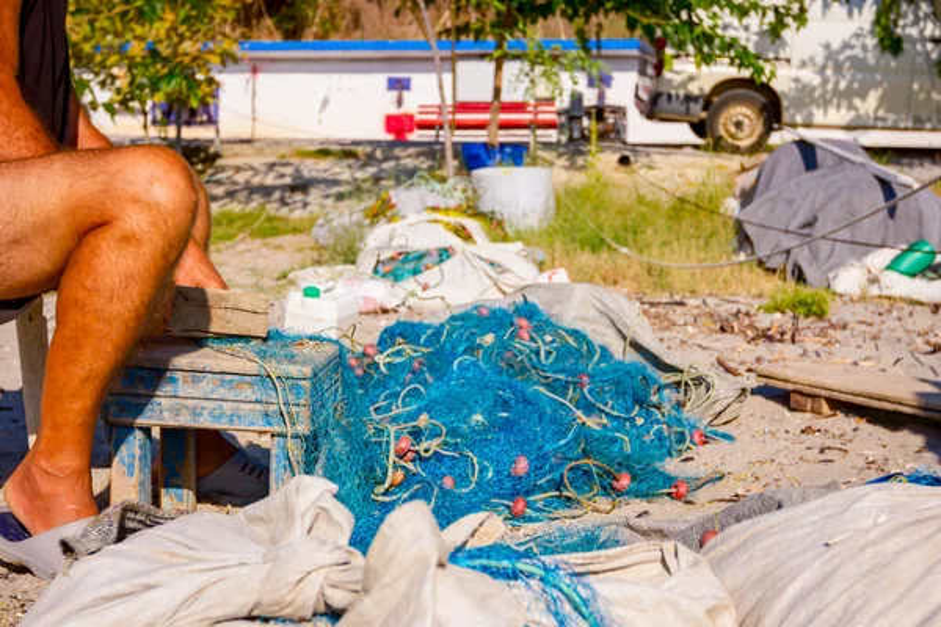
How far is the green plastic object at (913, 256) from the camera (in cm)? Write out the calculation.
Edges: (891, 271), (928, 241)
True size ≈ 30.9 cm
Size in pixels = √((928 − 891)² + (271 − 241)²) = 48 px
Focal length ≈ 1110 px
Distance from the camera = focal length × true size / size in pixels = 1110 × 30.9 / 48 = 714.6 cm
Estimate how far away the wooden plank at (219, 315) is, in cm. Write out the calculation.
Edges: (171, 310), (269, 316)
True size ≈ 28.4 cm
Size in pixels = √((269 − 171)² + (316 − 310)²) = 98 px
Distance from the camera = focal length × true size / size in pixels = 1110 × 28.4 / 98 = 321.7 cm
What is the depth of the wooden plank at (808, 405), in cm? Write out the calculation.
Edges: (788, 400), (833, 409)
True size ≈ 19.1 cm
Size in pixels = √((833 − 788)² + (409 − 400)²) = 46 px
Distance from the camera = focal length × true size / size in pixels = 1110 × 19.1 / 46 = 460.9 cm
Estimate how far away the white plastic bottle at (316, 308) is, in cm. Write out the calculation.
Edges: (283, 311), (358, 311)
True size ≈ 37.9 cm
Size in pixels = 358 − 283 = 75 px
Distance from the camera = focal length × true size / size in pixels = 1110 × 37.9 / 75 = 560.9 cm
